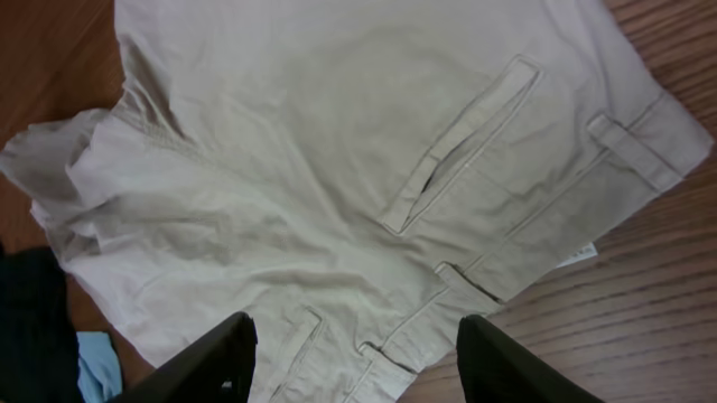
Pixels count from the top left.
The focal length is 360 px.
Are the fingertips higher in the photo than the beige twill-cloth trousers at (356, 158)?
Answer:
No.
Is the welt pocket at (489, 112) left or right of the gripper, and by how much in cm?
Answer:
Centering the tool tip on the welt pocket at (489, 112) calls for a sideways translation of 9 cm right.
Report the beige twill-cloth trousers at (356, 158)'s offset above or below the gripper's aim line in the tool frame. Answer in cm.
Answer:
For the arm to point straight at the beige twill-cloth trousers at (356, 158), its up/down shift in gripper coordinates is 2 cm down.
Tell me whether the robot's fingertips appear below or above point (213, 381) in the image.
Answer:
In the image, the robot's fingertips are above point (213, 381).
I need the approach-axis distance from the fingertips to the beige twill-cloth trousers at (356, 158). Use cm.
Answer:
To be level with the beige twill-cloth trousers, the gripper must still advance 21 cm.
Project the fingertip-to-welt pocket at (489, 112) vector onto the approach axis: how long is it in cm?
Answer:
The forward distance from the fingertips along the gripper's axis to the welt pocket at (489, 112) is 18 cm.
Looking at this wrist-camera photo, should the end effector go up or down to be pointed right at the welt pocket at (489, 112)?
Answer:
In my own camera frame, to point at the welt pocket at (489, 112) I have to go up.
